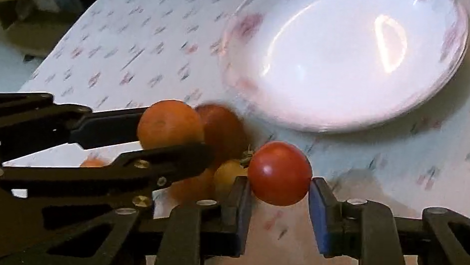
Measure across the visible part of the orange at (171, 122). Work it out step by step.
True size ≈ 3.5 cm
Endpoints: (137, 127), (201, 118)
Apparent size = sqrt((201 - 137)^2 + (127 - 118)^2) = 65 px
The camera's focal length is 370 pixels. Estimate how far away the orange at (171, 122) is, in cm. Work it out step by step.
Distance from the camera = focal length * true size / apparent size = 370 * 3.5 / 65 = 19.9 cm
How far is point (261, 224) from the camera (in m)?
0.215
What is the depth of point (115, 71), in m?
0.344
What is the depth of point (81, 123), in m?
0.171
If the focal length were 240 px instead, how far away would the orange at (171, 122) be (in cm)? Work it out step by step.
Distance from the camera = focal length * true size / apparent size = 240 * 3.5 / 65 = 12.9 cm
